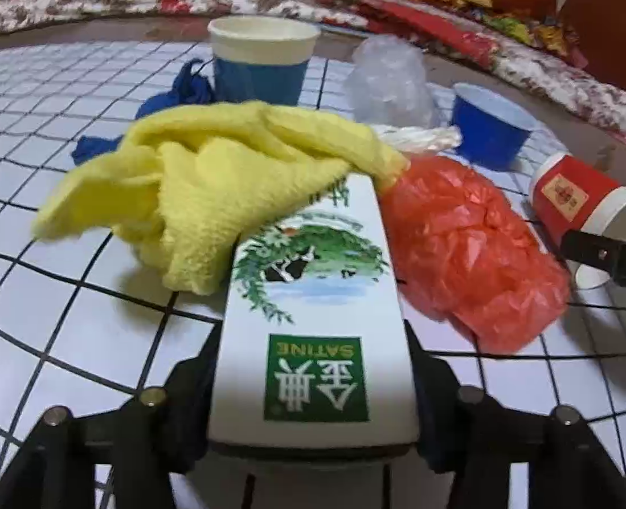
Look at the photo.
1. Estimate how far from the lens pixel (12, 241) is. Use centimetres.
approx. 13.5cm
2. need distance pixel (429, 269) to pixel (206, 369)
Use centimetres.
approx. 9.5cm
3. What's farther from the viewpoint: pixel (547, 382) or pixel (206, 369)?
pixel (547, 382)
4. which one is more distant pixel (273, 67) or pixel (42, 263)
pixel (273, 67)
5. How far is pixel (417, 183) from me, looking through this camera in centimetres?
approx. 14.7cm
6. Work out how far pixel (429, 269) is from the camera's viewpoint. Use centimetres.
approx. 13.9cm
